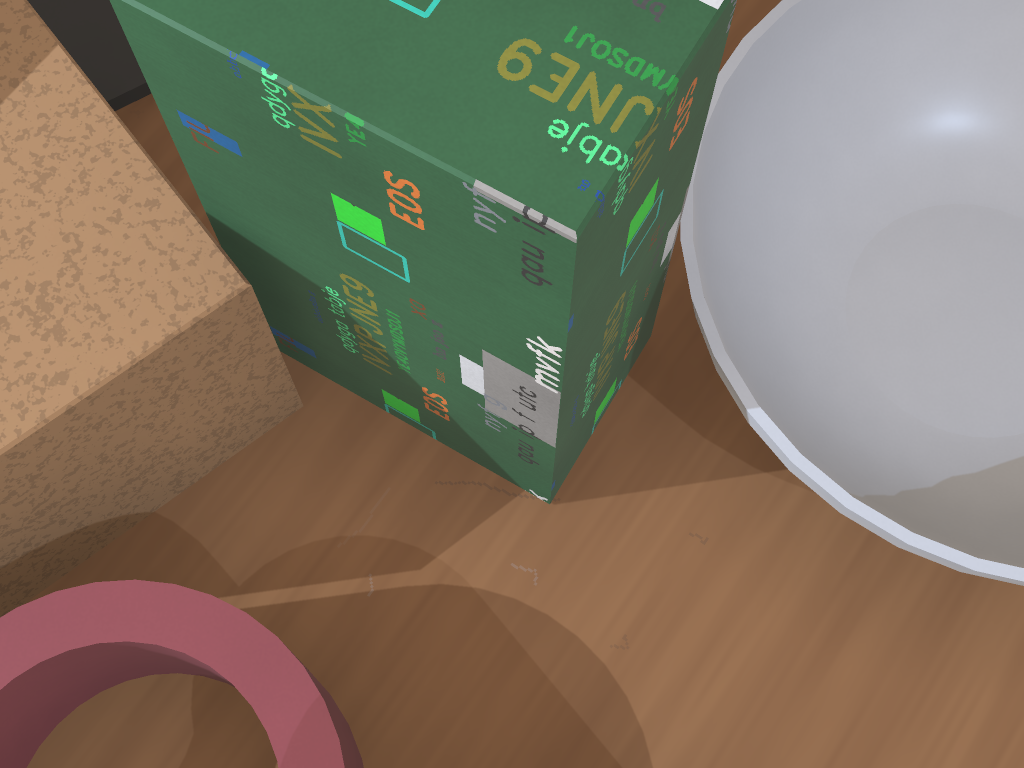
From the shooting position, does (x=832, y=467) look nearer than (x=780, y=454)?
No

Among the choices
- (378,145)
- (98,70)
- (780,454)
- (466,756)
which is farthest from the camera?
(98,70)

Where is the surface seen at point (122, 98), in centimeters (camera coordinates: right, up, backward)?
(-11.6, 8.5, -39.8)

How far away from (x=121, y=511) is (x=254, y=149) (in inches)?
5.12

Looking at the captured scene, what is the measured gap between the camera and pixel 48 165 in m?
0.305

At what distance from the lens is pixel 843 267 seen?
0.381 metres

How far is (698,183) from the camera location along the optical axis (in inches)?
13.27

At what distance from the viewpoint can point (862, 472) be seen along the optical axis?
13.67 inches

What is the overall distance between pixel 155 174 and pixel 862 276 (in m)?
0.197

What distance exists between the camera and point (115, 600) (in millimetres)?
303

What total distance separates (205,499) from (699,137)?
170 mm

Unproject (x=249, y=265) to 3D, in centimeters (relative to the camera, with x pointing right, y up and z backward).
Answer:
(-6.3, 2.8, -32.1)

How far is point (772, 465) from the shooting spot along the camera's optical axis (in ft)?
1.196

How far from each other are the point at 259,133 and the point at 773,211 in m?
0.175

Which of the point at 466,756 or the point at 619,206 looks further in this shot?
the point at 466,756

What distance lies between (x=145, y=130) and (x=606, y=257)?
0.684ft

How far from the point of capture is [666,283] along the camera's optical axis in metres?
0.384

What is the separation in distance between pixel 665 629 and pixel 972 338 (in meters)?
0.120

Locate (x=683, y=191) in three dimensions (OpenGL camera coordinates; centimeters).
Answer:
(3.8, 4.2, -29.2)

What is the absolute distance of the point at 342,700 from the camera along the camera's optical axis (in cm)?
34.2

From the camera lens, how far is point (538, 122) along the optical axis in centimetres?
21.9

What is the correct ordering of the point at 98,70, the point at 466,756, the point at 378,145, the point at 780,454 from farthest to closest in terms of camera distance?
the point at 98,70 > the point at 466,756 > the point at 780,454 > the point at 378,145

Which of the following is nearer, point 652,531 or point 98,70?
point 652,531
